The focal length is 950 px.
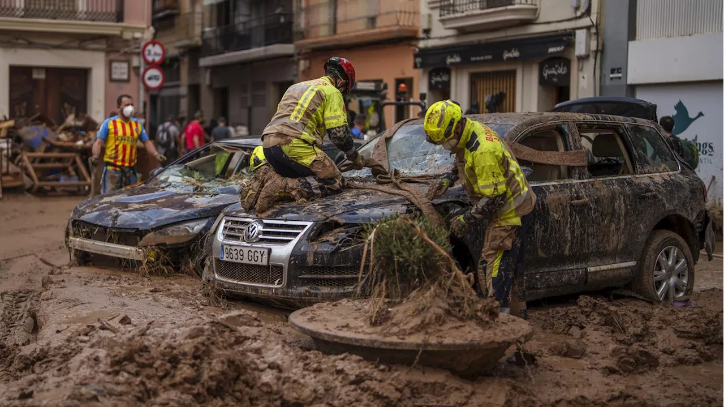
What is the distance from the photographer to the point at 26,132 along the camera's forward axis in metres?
20.1

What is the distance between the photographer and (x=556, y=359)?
19.9ft

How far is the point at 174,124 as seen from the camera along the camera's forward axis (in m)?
27.0

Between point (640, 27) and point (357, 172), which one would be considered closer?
point (357, 172)

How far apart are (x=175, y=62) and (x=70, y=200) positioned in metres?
22.1

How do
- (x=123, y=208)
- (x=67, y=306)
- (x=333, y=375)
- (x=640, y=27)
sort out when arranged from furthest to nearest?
(x=640, y=27) → (x=123, y=208) → (x=67, y=306) → (x=333, y=375)

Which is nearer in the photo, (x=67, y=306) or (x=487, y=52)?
(x=67, y=306)

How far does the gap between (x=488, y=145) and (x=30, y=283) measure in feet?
18.0

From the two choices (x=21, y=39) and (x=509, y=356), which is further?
(x=21, y=39)

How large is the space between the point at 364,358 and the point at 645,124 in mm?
4362

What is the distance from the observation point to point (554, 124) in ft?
24.5

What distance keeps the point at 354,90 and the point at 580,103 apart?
32.7ft

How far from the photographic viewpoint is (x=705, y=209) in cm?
854

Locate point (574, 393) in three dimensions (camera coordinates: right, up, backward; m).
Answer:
(1.18, -1.05, -5.27)

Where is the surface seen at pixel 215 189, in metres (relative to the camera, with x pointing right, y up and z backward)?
(-1.45, 0.14, -9.44)

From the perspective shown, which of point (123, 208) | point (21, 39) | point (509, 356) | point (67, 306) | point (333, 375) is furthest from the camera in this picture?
point (21, 39)

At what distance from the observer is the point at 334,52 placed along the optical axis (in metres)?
29.3

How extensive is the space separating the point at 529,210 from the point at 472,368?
66.3 inches

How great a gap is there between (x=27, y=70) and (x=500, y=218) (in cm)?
2430

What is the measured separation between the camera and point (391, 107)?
2581cm

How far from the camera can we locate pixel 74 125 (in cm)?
2161

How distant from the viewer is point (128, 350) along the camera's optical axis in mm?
4770

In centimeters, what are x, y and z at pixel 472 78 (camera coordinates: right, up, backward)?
(269, 306, -2333)
